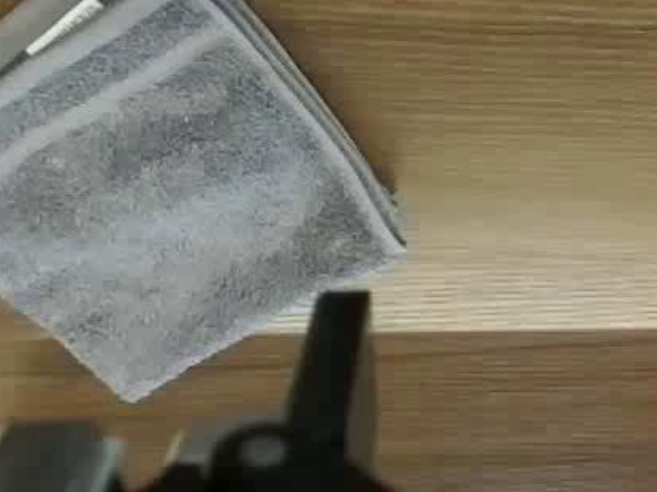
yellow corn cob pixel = no yellow corn cob in this image
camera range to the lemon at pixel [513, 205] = not visible
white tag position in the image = [67, 24]
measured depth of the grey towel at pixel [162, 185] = 524 mm
